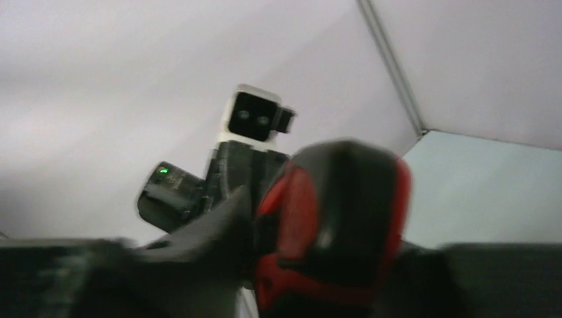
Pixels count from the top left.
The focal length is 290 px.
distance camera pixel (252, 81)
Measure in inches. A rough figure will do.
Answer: 29 inches
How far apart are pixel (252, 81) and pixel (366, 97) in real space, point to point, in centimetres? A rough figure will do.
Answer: 36 centimetres
